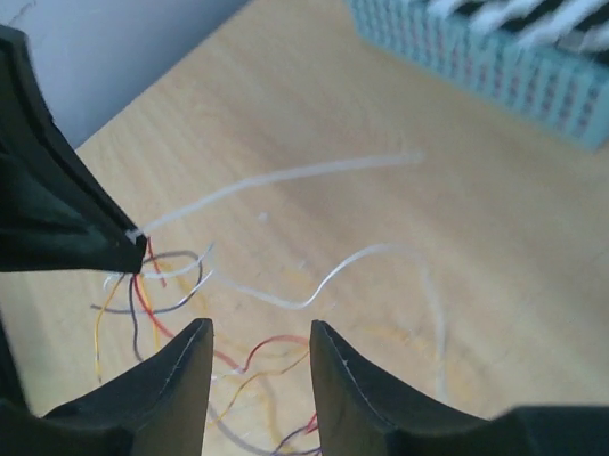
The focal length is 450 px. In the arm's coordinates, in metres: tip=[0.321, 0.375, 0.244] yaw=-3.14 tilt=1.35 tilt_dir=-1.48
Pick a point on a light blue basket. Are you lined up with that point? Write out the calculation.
Light blue basket: pixel (579, 97)
Going straight down, the gripper lands at: (381, 423)
Error right in the image ≈ 0.175 m
Error up in the image ≈ 0.209 m
Image right, in the arm's axes = (cos(yaw), sin(yaw)) = (cos(-3.14), sin(-3.14)) = (-1.000, -0.002)
Image up, in the arm's axes = (-sin(yaw), cos(yaw)) = (0.002, -1.000)
Move = error right × image right + error up × image up = 0.175 × (-1.000, -0.002) + 0.209 × (0.002, -1.000) = (-0.175, -0.209) m
New position = tip + move = (0.321, 0.375) + (-0.175, -0.209) = (0.146, 0.166) m
Distance to move = √((-0.175)² + (-0.209)²) = 0.273 m
Lined up (within 0.02 m)? 0.273 ≥ 0.02, so no
